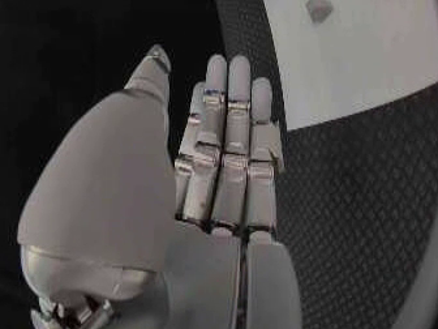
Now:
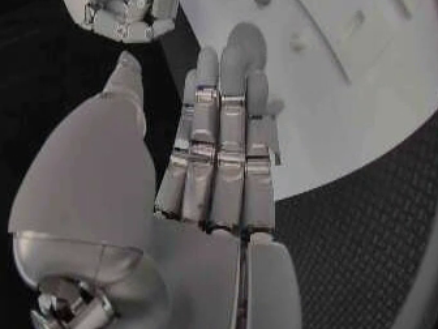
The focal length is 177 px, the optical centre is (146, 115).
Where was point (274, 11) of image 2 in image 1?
out of view
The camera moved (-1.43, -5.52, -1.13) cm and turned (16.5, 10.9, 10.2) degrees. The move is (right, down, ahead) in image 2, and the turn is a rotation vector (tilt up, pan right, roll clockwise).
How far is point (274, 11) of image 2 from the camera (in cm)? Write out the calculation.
Same point in image 1: out of view, so can't triangulate
Depth ≈ 12.9 cm
